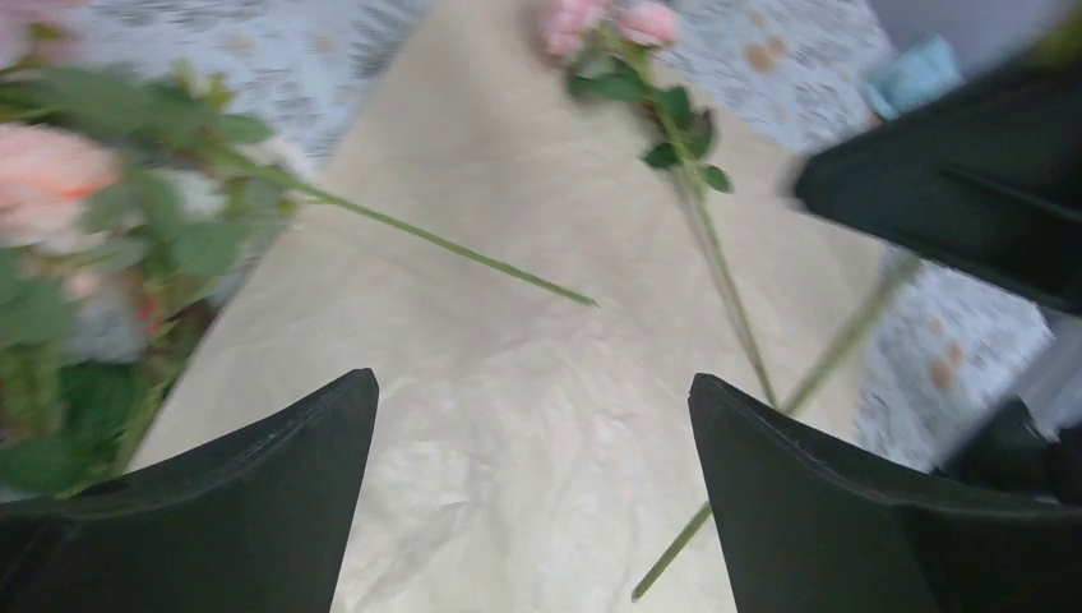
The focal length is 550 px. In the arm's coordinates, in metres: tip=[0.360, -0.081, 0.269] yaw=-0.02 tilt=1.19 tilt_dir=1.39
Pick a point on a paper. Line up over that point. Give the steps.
Paper: pixel (531, 492)
Spot straight below the gripper: (404, 438)
Offset right in the image ≈ 0.094 m
Offset up in the image ≈ -0.036 m
Image right, in the arm's axes = (cos(yaw), sin(yaw)) = (cos(-0.02), sin(-0.02)) = (1.000, -0.020)
Image up, in the arm's axes = (-sin(yaw), cos(yaw)) = (0.020, 1.000)
Move = offset right * image right + offset up * image up = 0.094 * (1.000, -0.020) + (-0.036) * (0.020, 1.000) = (0.093, -0.038) m
Target = tip + move = (0.360, -0.081) + (0.093, -0.038) = (0.453, -0.119) m
Length of the move = sqrt(0.093^2 + (-0.038)^2) = 0.100 m
Lined up to begin with (within 0.02 m)? 0.100 >= 0.02, so no
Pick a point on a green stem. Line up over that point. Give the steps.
Green stem: pixel (268, 173)
Spot straight below the gripper: (404, 438)
Offset right in the image ≈ -0.101 m
Offset up in the image ≈ 0.156 m
Image right, in the arm's axes = (cos(yaw), sin(yaw)) = (cos(-0.02), sin(-0.02)) = (1.000, -0.020)
Image up, in the arm's axes = (-sin(yaw), cos(yaw)) = (0.020, 1.000)
Move = offset right * image right + offset up * image up = -0.101 * (1.000, -0.020) + 0.156 * (0.020, 1.000) = (-0.098, 0.158) m
Target = tip + move = (0.360, -0.081) + (-0.098, 0.158) = (0.262, 0.077) m
Length of the move = sqrt((-0.098)^2 + 0.158^2) = 0.186 m
Lined up to begin with (within 0.02 m)? 0.186 >= 0.02, so no
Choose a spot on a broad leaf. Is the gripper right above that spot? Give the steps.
Broad leaf: pixel (204, 252)
Spot straight below the gripper: (404, 438)
Offset right in the image ≈ -0.128 m
Offset up in the image ≈ 0.100 m
Image right, in the arm's axes = (cos(yaw), sin(yaw)) = (cos(-0.02), sin(-0.02)) = (1.000, -0.020)
Image up, in the arm's axes = (-sin(yaw), cos(yaw)) = (0.020, 1.000)
Move = offset right * image right + offset up * image up = -0.128 * (1.000, -0.020) + 0.100 * (0.020, 1.000) = (-0.126, 0.103) m
Target = tip + move = (0.360, -0.081) + (-0.126, 0.103) = (0.234, 0.022) m
Length of the move = sqrt((-0.126)^2 + 0.103^2) = 0.163 m
Lined up (within 0.02 m)? 0.163 >= 0.02, so no
